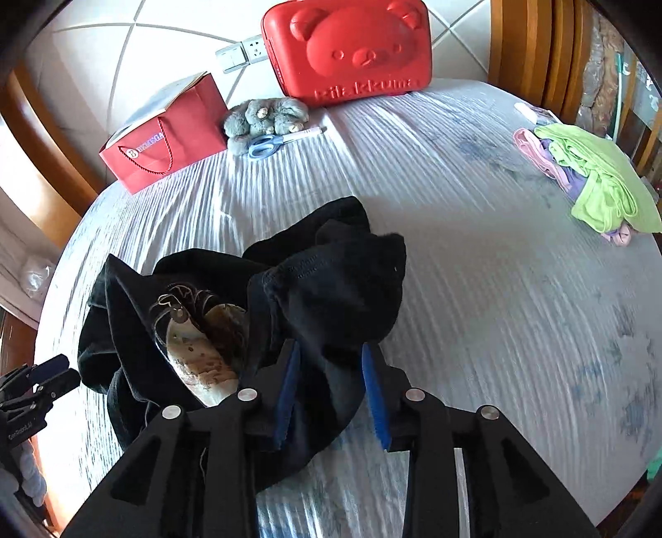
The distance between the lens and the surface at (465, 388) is 17.9 cm.
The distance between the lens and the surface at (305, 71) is 33.3 cm.
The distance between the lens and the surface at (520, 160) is 29.0 cm.
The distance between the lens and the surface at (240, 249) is 28.8 cm.
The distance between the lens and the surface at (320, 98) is 39.0 cm.
